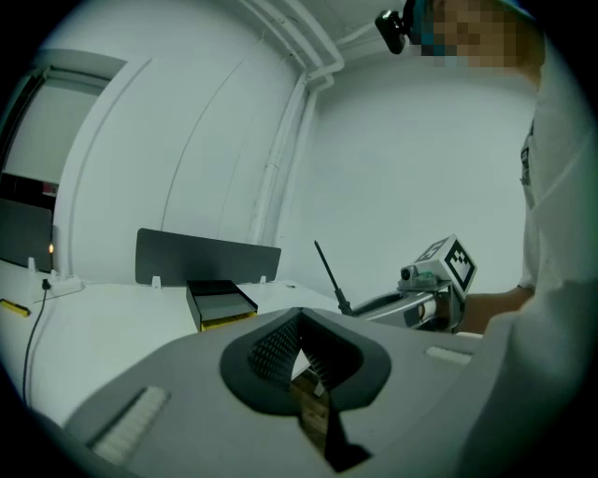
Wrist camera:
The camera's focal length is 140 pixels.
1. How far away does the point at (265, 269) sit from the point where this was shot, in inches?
About 35.3 in.
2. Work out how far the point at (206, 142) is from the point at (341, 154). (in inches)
About 38.8 in.
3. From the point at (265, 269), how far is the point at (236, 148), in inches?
About 31.1 in.
